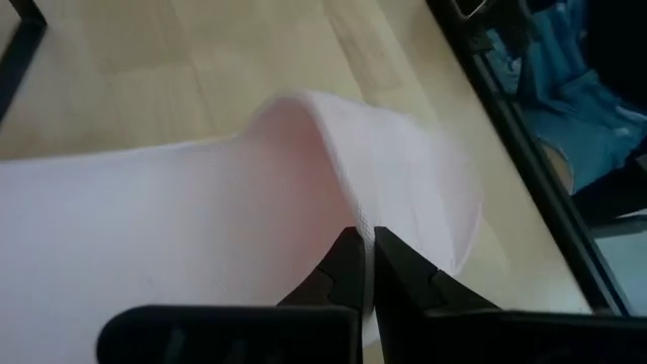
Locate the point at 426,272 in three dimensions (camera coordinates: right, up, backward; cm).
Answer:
(2.2, -1.9, -7.3)

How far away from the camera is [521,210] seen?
223mm

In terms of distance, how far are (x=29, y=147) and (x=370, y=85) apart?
187mm

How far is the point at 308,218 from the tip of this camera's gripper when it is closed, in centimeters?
4.8

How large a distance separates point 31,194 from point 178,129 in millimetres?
66

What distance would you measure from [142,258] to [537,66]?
2.200 feet

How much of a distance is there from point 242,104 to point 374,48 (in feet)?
0.352

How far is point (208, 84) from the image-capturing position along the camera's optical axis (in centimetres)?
18.4

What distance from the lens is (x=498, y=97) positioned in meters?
0.242

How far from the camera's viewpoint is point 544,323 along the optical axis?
0.112 ft

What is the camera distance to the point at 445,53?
254mm

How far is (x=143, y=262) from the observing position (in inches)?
5.43

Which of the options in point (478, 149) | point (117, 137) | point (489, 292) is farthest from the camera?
point (478, 149)

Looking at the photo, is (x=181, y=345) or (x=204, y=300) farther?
(x=204, y=300)

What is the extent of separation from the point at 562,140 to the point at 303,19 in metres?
0.527

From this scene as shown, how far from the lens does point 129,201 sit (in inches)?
5.70

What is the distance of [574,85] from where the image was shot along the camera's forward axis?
53.7cm

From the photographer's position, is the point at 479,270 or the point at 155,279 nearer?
the point at 155,279

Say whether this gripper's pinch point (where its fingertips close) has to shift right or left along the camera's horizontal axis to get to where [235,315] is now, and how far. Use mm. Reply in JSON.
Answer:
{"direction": "left", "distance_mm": 20}

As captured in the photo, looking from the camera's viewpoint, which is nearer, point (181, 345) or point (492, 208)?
point (181, 345)

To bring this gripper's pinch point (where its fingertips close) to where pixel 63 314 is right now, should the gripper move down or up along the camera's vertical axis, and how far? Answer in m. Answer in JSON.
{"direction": "down", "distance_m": 0.031}

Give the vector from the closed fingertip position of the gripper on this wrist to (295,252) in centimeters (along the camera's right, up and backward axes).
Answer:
(-2.4, -1.2, -4.1)

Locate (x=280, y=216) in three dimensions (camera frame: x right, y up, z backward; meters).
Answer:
(-0.022, -0.015, -0.155)

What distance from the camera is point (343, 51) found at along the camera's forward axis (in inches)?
8.73

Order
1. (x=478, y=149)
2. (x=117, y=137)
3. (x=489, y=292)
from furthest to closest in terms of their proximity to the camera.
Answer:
(x=478, y=149), (x=489, y=292), (x=117, y=137)

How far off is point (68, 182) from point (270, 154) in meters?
0.088

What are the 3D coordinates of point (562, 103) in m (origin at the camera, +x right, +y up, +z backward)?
(0.402, 0.139, -0.550)
